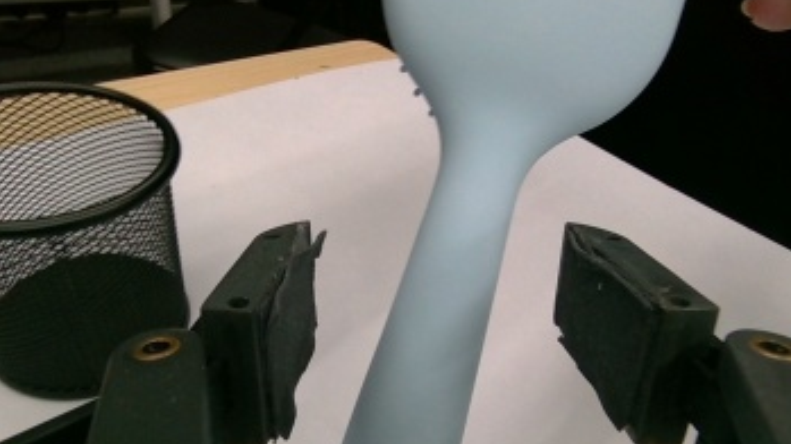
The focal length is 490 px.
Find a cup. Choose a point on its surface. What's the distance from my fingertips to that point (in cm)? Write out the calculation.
Where the fingertips would meet: pixel (449, 269), depth ~ 11.2 cm
Cup: pixel (53, 152), depth ~ 20.3 cm
Ahead = object depth - fingertip depth = 20.3 - 11.2 = 9.1 cm
Right of the fingertips ~ -15.6 cm
Down from the fingertips ~ -4.7 cm
Total distance = sqrt(ahead**2 + right**2 + down**2) = sqrt(9.1**2 + (-15.6)**2 + (-4.7)**2) = 18.7 cm
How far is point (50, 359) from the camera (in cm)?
18.9
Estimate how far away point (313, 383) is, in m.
0.235
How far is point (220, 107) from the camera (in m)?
0.389
